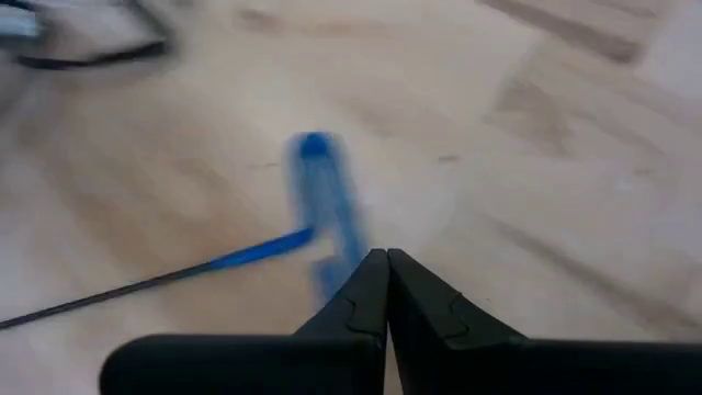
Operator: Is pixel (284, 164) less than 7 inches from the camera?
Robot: yep
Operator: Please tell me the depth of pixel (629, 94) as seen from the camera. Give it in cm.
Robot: 11.7 centimetres
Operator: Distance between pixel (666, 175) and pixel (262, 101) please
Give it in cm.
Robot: 14.4 centimetres
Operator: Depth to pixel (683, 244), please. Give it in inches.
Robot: 4.1 inches
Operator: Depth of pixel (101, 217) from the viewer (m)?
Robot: 0.150 metres
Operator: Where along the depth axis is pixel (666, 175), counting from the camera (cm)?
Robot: 11.0 centimetres
